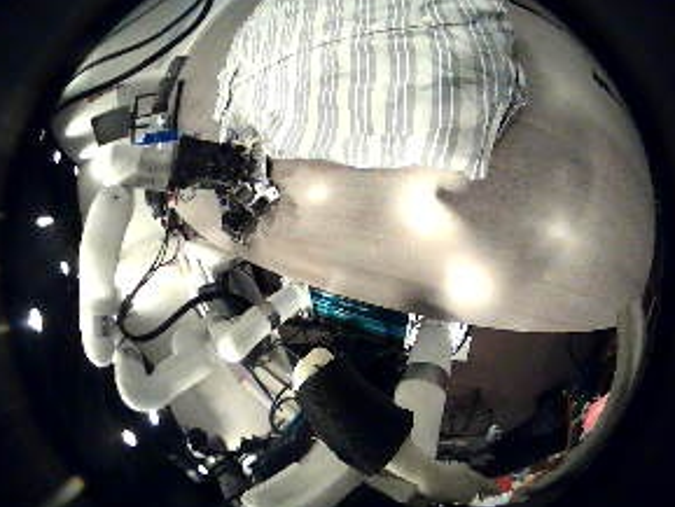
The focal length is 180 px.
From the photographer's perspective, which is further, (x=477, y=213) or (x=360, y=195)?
(x=360, y=195)

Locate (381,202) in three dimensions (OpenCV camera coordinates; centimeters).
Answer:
(6.8, -7.9, 26.2)

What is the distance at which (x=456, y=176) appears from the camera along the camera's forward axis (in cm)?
19.1

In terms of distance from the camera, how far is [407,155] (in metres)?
0.197

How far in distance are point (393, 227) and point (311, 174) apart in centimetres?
17.8

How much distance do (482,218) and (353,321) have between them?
0.439 m

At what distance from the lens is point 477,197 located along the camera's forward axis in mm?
185

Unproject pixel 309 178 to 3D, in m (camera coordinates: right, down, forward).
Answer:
(-0.053, -0.141, 0.317)

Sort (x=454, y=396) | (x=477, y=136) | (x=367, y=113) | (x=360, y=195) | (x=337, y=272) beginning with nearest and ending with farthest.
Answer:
(x=477, y=136)
(x=367, y=113)
(x=360, y=195)
(x=337, y=272)
(x=454, y=396)

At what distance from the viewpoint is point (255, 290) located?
55.59 inches

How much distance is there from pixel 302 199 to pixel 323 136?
0.429 feet

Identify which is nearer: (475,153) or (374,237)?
(475,153)

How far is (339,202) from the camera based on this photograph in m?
0.302

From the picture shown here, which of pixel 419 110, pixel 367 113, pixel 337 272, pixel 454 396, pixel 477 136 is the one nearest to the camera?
pixel 477 136

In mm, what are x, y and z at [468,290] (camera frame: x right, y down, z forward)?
(203, 58, 231)

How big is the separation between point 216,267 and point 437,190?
6.399 ft

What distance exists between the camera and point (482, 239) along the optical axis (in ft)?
0.650

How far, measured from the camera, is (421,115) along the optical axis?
0.170m

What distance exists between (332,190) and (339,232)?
77mm

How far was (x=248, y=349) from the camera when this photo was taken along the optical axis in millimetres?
398

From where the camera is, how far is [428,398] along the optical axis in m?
0.212

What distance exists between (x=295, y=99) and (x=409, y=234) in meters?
0.308

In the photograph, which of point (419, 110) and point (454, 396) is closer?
point (419, 110)
